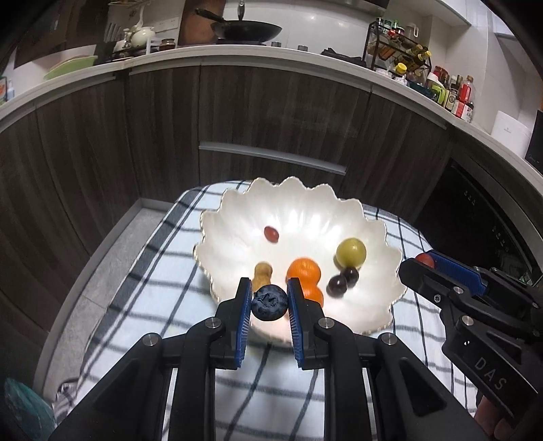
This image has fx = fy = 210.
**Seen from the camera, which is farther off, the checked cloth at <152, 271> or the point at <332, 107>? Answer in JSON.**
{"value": "point at <332, 107>"}

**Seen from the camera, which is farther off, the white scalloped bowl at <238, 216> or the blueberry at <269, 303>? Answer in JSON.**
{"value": "white scalloped bowl"}

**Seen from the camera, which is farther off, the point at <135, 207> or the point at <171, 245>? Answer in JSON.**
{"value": "point at <135, 207>"}

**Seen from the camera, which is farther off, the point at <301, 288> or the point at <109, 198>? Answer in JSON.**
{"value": "point at <109, 198>"}

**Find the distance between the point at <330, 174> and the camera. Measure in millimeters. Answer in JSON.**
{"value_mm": 759}

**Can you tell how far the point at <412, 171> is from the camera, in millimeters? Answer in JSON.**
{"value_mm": 667}

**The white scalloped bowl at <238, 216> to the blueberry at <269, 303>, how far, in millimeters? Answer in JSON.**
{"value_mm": 218}

